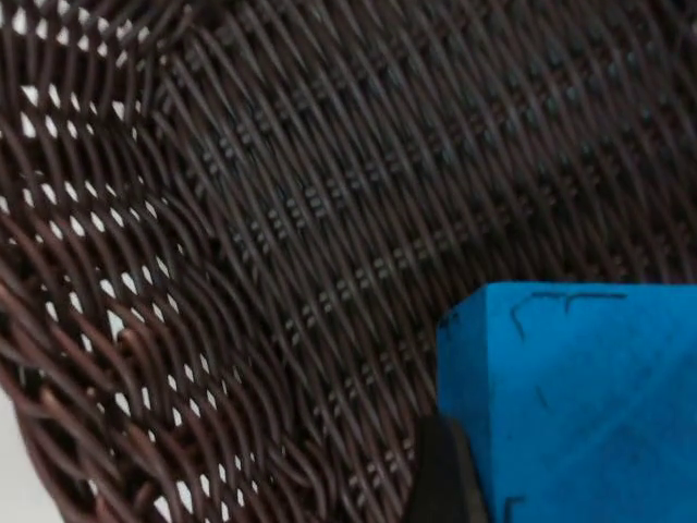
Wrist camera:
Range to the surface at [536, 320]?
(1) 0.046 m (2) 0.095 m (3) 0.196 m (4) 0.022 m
2
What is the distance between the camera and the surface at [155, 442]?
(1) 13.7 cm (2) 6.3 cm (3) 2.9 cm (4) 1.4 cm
1
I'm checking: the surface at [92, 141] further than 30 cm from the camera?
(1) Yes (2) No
2
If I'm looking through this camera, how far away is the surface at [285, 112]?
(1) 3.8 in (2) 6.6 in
2
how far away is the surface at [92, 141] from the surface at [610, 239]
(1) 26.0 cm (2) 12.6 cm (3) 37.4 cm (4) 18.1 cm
2
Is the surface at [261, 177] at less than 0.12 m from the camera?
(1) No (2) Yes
1
